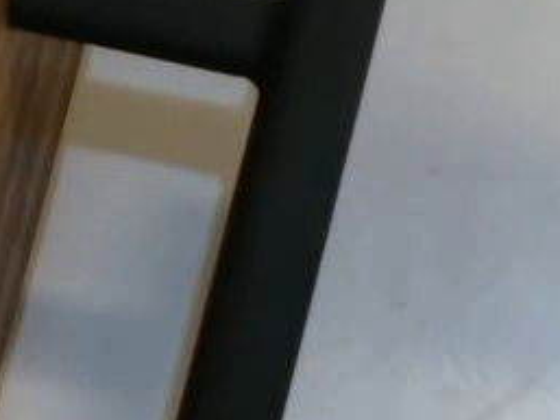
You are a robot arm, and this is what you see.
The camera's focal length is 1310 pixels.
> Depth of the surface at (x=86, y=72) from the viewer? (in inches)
Along the camera's viewing axis, the surface at (x=86, y=72) is 10.4 in out.
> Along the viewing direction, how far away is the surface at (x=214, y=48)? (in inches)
The surface at (x=214, y=48) is at a depth of 6.8 in.
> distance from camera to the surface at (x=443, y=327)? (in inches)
The camera sees the surface at (x=443, y=327) at a depth of 9.9 in.
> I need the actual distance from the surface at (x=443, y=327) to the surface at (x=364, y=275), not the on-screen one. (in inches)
The 3D distance between the surface at (x=443, y=327) and the surface at (x=364, y=275) comes to 0.7 in.
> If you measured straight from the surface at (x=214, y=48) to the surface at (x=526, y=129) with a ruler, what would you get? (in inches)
The distance of the surface at (x=214, y=48) from the surface at (x=526, y=129) is about 4.0 in.
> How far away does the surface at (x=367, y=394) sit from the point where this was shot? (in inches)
The surface at (x=367, y=394) is at a depth of 9.9 in.
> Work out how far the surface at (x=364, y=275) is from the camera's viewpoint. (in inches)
In camera coordinates, the surface at (x=364, y=275) has a depth of 10.0 in.
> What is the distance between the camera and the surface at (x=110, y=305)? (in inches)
In camera coordinates, the surface at (x=110, y=305) has a depth of 10.1 in.
